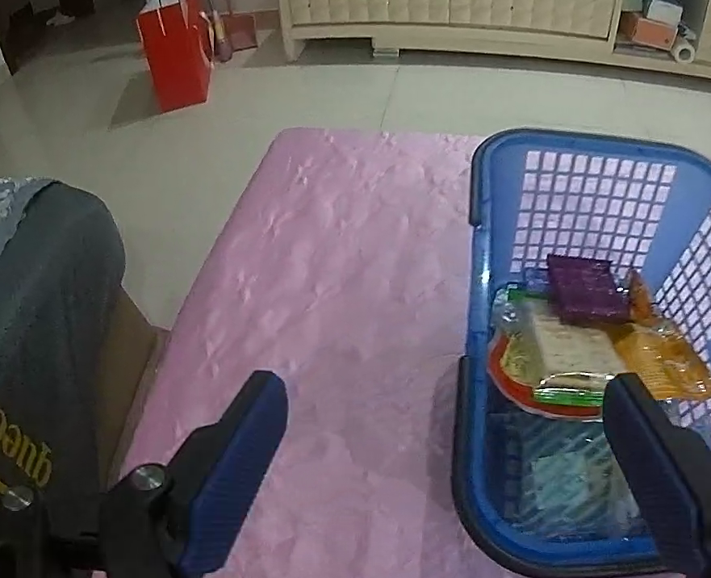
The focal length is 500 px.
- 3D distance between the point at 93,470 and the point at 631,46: 1774 mm
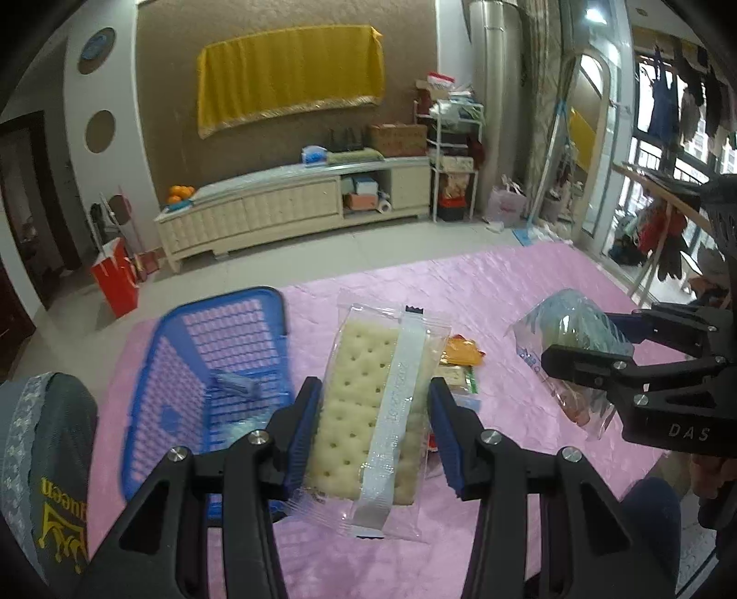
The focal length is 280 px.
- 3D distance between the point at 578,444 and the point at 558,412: 58 mm
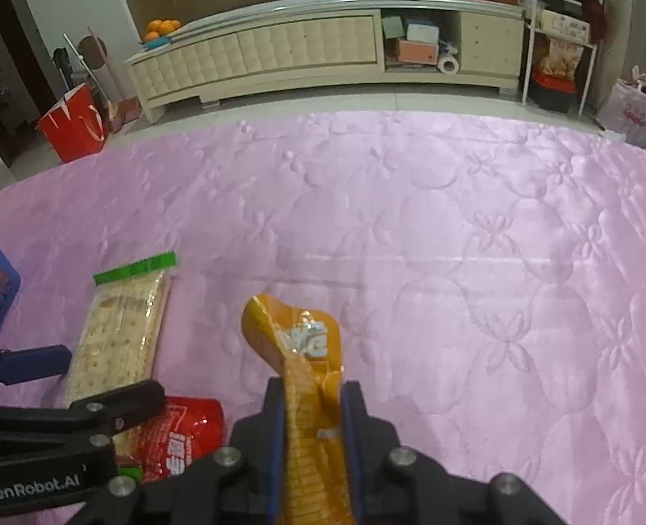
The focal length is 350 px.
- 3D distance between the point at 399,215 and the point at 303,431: 147 mm
